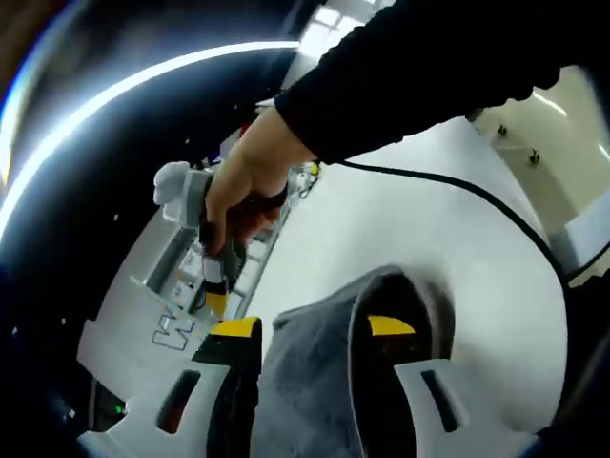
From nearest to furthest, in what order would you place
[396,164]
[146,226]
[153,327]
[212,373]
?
[212,373] < [396,164] < [153,327] < [146,226]

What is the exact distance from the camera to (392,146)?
323 mm

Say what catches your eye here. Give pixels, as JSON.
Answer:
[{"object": "black cable", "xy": [480, 192]}]

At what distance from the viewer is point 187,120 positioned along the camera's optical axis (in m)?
2.39

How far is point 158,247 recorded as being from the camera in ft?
7.73

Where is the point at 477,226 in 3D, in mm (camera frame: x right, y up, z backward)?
(121, 2, -109)

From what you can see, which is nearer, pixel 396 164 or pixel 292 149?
pixel 292 149

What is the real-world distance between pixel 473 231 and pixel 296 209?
111.4cm

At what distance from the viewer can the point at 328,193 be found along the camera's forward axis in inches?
24.20

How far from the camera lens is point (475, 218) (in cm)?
11.3

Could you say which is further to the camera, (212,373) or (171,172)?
(171,172)

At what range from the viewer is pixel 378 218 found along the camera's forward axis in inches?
10.14

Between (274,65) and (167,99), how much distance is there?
3.24m

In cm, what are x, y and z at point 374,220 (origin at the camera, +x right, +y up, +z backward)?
(9.0, 1.1, -26.7)

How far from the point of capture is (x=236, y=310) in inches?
85.01

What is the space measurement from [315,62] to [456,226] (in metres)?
5.96

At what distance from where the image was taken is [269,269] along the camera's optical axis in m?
1.02

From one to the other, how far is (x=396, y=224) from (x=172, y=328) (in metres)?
2.83
